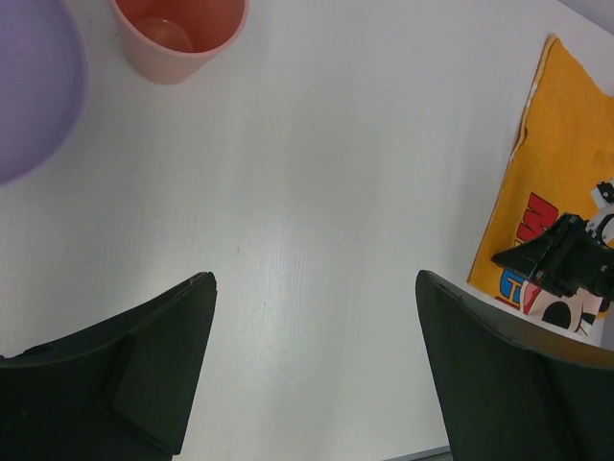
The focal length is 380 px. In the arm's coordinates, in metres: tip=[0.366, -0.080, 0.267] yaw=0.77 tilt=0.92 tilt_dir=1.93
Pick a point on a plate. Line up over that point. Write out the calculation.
Plate: pixel (43, 67)
Spot straight below the gripper: (200, 239)
Offset right in the picture ≈ -0.123 m
Offset up in the picture ≈ 0.144 m
Picture right, in the arm's axes = (cos(yaw), sin(yaw)) = (cos(0.77), sin(0.77)) = (0.718, 0.696)
Picture up, in the arm's axes = (-sin(yaw), cos(yaw)) = (-0.696, 0.718)
Move = offset right * picture right + offset up * picture up = -0.123 * (0.718, 0.696) + 0.144 * (-0.696, 0.718) = (-0.189, 0.018) m
Target = tip + move = (0.366, -0.080) + (-0.189, 0.018) = (0.177, -0.062) m
Length of the move = sqrt((-0.189)^2 + 0.018^2) = 0.190 m
Lined up to begin with (within 0.02 m)? 0.190 >= 0.02, so no
